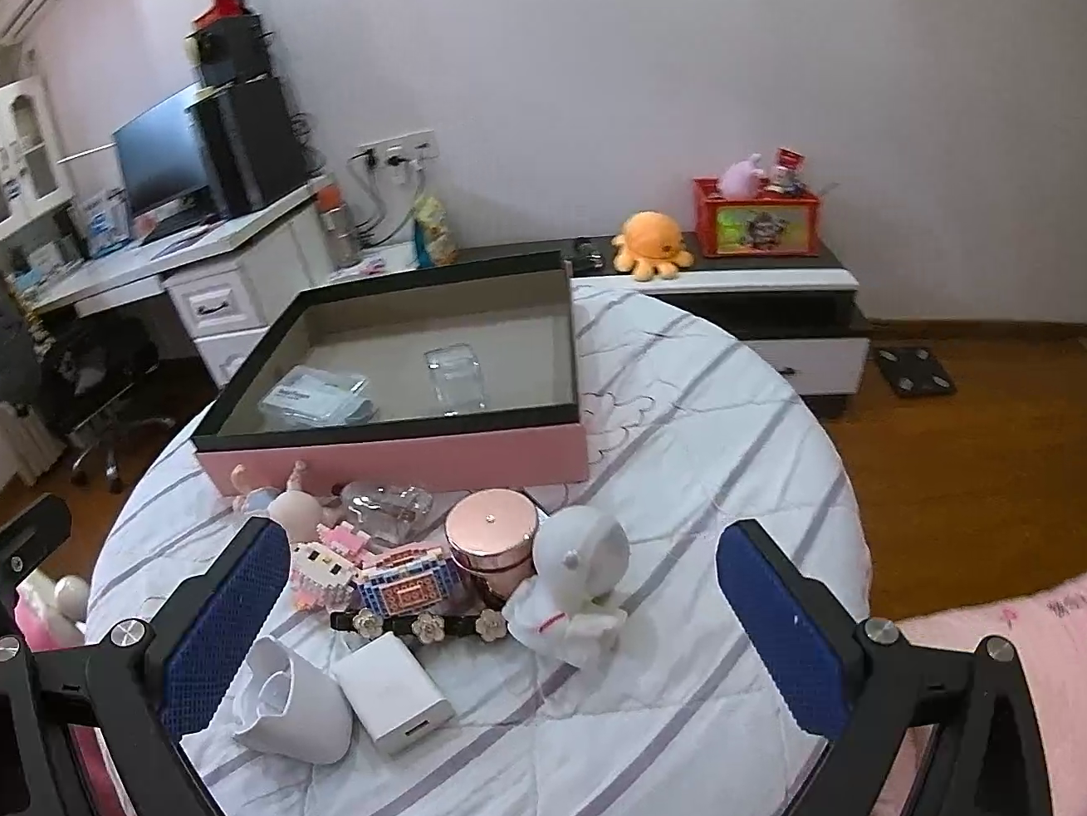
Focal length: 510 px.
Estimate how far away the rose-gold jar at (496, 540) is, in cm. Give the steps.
Actual span ~ 4.5 cm
Edge pixels: (461, 568), (536, 511)
Span in pixels = sqrt((536 - 461)**2 + (568 - 511)**2) = 94 px
Depth = focal length * actual span / span in pixels = 510 * 4.5 / 94 = 24.4 cm
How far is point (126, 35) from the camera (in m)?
1.237
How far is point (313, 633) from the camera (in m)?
0.248
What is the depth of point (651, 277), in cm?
118.4
